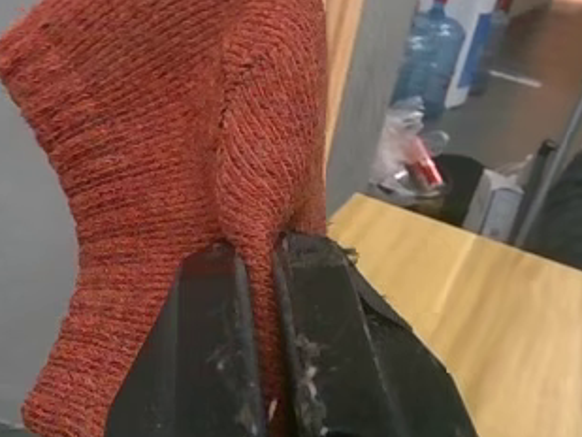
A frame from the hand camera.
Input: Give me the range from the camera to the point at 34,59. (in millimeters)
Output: Approximately 110 millimeters.
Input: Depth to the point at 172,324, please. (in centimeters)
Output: Around 8.0 centimeters.
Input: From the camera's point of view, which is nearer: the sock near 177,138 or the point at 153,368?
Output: Looks like the point at 153,368.
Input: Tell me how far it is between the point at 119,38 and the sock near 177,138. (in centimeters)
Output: Estimated: 1.7 centimeters.
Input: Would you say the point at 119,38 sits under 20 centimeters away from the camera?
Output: yep
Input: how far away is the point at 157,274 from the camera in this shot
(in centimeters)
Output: That's 11.1 centimeters.
